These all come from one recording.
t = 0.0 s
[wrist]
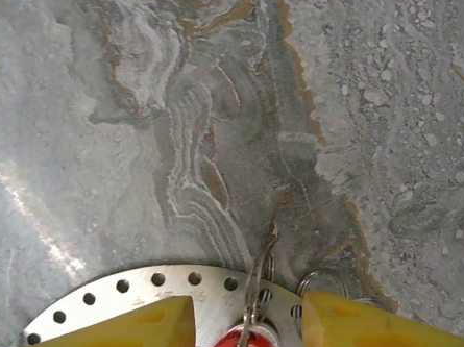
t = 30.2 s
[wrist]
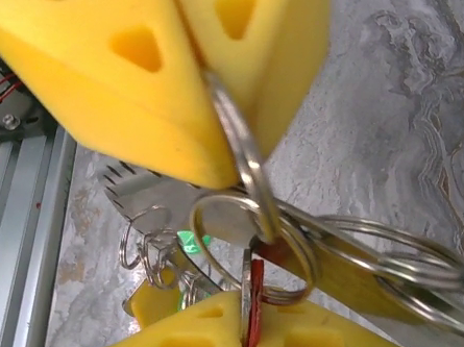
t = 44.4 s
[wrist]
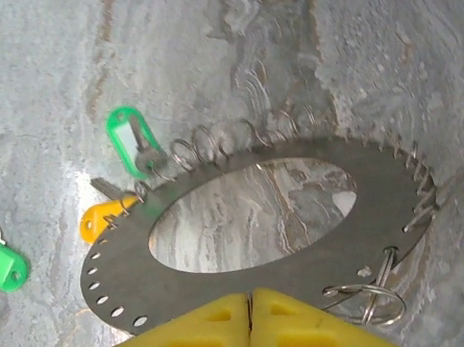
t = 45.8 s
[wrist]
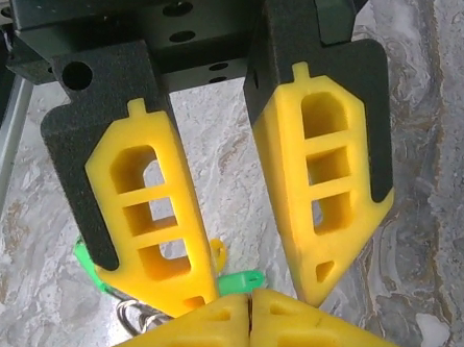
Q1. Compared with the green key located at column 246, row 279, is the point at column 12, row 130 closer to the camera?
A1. no

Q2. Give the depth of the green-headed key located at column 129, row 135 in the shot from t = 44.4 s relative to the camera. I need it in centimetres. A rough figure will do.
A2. 24

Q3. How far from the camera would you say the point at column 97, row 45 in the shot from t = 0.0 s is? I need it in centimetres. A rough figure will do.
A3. 12

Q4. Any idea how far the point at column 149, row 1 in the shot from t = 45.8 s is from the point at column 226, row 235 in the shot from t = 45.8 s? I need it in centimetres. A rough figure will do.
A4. 20

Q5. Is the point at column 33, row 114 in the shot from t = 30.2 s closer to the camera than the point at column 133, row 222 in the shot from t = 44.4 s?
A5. no

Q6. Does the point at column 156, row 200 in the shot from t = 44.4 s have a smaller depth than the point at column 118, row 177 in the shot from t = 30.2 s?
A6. no

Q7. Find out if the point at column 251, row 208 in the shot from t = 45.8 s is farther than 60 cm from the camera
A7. no

